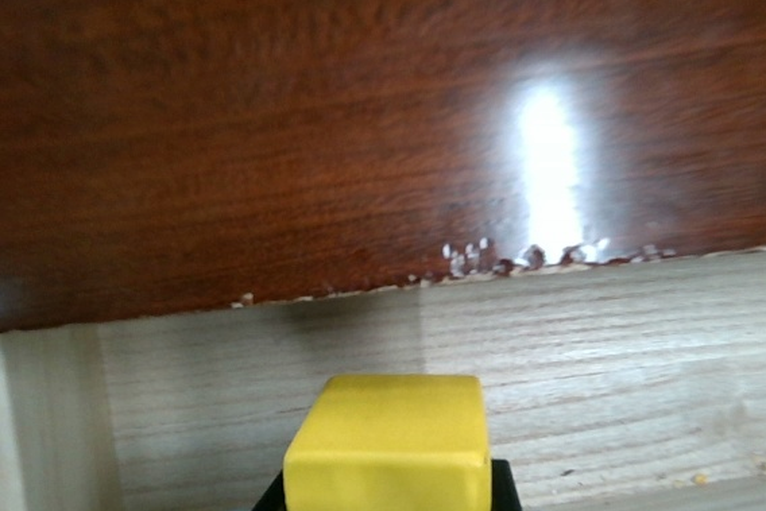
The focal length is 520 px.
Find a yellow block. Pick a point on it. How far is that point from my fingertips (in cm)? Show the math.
Where the fingertips would meet: at (400, 488), depth ≈ 16.4 cm
Yellow block: at (387, 464), depth ≈ 11.8 cm
Forward = object depth - fingertip depth = 11.8 - 16.4 = -4.6 cm
Right of the fingertips ≈ 0.0 cm
Down from the fingertips ≈ -2.2 cm
Straight-line distance = sqrt(forward^2 + right^2 + down^2) = sqrt((-4.6)^2 + 0.0^2 + (-2.2)^2) = 5.1 cm
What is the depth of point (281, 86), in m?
0.139
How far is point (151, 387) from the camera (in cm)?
21.7
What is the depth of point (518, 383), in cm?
22.0
